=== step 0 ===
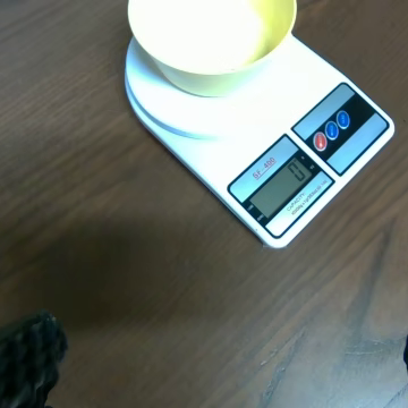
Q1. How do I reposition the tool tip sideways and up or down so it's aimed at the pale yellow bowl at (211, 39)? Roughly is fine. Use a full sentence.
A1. The in-plane displacement between the gripper axis and the pale yellow bowl at (211, 39) amounts to 21 mm to the left and 61 mm up.

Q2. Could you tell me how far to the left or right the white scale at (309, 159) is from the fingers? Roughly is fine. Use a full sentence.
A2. Lining my fingers up with the white scale at (309, 159) takes a sideways move of 57 mm to the right.

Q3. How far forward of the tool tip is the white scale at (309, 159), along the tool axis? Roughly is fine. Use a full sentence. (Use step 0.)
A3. Measured along the approach axis, the fingertips are short of the white scale at (309, 159) by 206 mm.

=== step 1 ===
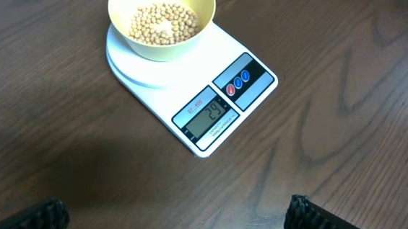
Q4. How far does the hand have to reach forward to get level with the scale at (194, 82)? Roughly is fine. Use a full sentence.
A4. The fingertips would come level with the scale at (194, 82) after a forward move of 219 mm.

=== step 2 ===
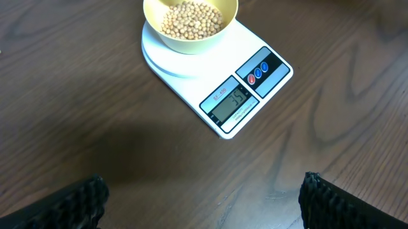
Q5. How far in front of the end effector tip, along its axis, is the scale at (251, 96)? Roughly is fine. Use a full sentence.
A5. The gripper's remaining advance to be level with the scale at (251, 96) is 200 mm.

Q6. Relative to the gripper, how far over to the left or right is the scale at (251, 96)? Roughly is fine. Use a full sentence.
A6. Taken left-right from the claw, the scale at (251, 96) is located 65 mm to the right.

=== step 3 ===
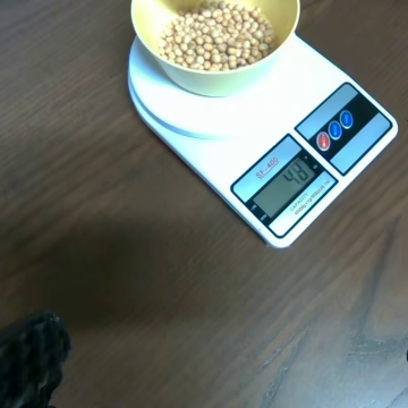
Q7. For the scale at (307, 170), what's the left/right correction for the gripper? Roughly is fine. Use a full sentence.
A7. The sideways correction needed to align the end effector with the scale at (307, 170) is 51 mm to the right.

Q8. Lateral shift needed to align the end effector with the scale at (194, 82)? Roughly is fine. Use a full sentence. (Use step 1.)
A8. Compared with the fingertips, the scale at (194, 82) sits off to the side by 20 mm to the right.

